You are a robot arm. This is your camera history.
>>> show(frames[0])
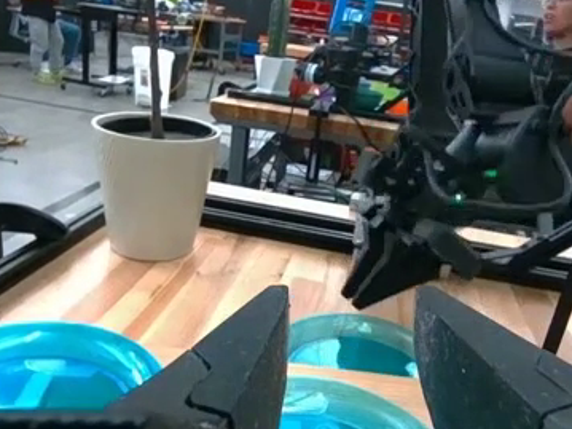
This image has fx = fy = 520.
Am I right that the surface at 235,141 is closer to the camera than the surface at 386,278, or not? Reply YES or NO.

NO.

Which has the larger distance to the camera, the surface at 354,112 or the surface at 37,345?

Farther: the surface at 354,112

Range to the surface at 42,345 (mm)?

Around 329 mm.

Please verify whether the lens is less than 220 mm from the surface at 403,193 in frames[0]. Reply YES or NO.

NO.

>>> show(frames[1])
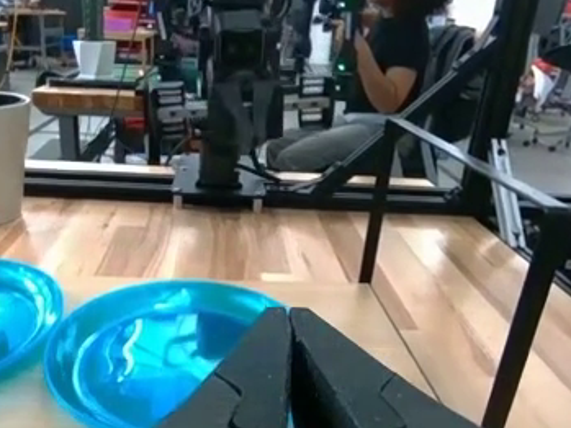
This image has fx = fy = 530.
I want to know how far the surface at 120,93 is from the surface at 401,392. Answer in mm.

Best guess: 1729 mm.

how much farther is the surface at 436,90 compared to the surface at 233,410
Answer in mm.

653 mm.

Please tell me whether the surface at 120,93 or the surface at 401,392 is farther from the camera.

Looks like the surface at 120,93.

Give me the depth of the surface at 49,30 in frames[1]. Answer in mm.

Roughly 4605 mm from the viewpoint.

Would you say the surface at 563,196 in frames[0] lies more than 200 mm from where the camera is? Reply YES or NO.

YES.

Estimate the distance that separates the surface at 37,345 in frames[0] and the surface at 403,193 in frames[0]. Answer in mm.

Estimated: 304 mm.

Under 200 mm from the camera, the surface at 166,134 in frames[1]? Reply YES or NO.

NO.

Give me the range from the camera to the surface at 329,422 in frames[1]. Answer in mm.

About 72 mm from the camera.

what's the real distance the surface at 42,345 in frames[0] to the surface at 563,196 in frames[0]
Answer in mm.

About 386 mm.

